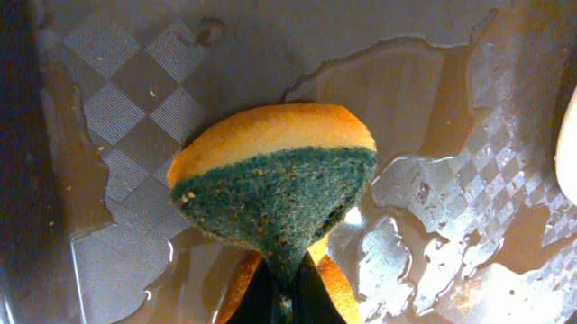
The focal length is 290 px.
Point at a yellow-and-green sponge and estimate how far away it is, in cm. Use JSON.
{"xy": [280, 180], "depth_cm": 7.5}
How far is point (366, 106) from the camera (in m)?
0.11
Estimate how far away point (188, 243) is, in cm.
10.1
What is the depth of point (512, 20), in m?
0.13
